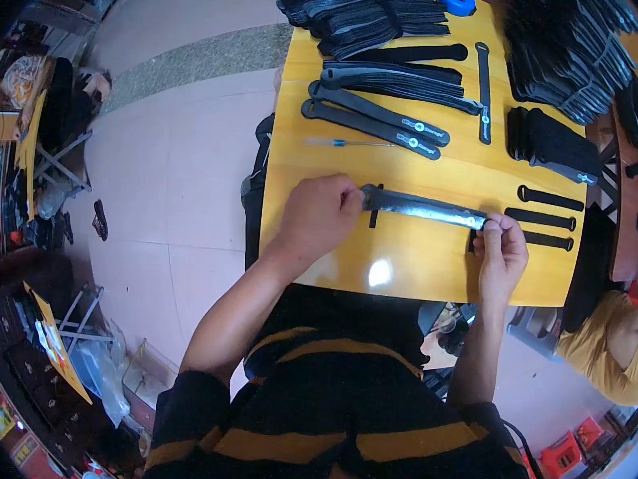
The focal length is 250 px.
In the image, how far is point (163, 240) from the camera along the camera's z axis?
0.935 metres

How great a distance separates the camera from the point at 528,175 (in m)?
0.286

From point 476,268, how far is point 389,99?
27.5 cm

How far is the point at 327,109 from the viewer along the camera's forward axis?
0.312m

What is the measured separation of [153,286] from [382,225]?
3.649 ft

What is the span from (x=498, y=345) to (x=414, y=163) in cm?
29.6

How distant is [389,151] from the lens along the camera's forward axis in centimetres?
31.5

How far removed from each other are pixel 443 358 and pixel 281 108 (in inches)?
30.57

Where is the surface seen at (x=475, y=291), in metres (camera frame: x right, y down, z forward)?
(0.241, 0.080, 0.328)

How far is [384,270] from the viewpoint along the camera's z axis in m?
0.349

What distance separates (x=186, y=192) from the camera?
0.879 metres

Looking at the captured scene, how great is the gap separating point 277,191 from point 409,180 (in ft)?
0.603

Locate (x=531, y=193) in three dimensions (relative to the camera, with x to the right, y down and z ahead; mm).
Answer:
(343, -76, 293)

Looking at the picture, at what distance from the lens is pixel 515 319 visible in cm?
76.4

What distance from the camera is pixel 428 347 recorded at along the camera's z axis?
641 millimetres

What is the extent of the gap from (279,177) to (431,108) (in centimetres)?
24.1

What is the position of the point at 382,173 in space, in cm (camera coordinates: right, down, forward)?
(8.5, -8.9, 32.3)

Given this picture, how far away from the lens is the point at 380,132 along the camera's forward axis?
1.004 ft
